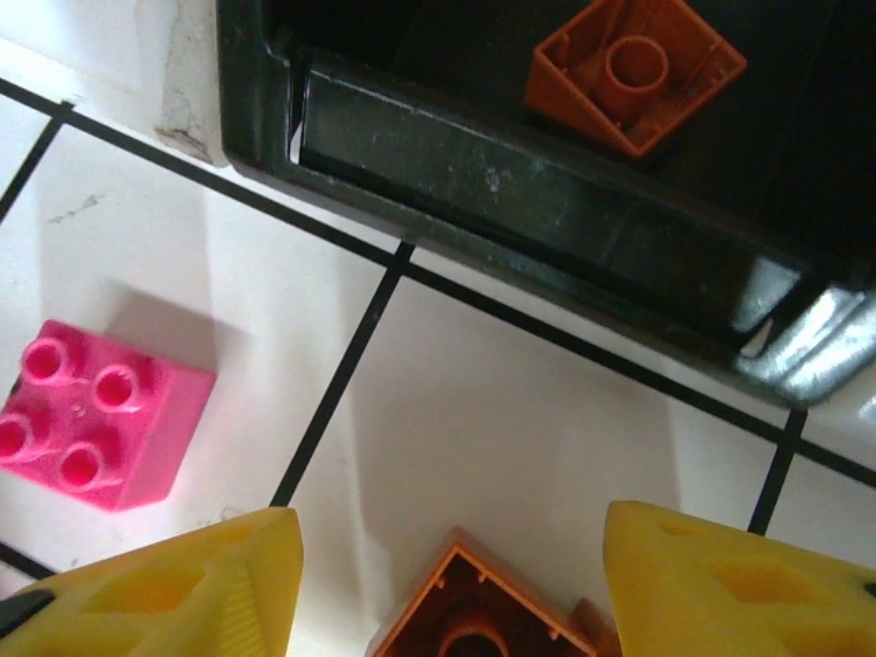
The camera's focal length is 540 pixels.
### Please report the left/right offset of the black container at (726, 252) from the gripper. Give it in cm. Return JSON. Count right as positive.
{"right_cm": 4.4}

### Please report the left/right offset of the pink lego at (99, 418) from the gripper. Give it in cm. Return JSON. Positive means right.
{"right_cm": -7.1}

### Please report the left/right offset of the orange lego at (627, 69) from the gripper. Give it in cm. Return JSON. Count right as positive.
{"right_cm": 3.8}

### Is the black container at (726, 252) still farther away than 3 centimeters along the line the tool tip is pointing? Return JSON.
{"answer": false}

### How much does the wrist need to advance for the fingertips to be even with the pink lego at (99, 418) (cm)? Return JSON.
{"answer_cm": 2.2}

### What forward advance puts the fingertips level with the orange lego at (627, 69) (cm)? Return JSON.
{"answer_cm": 6.0}

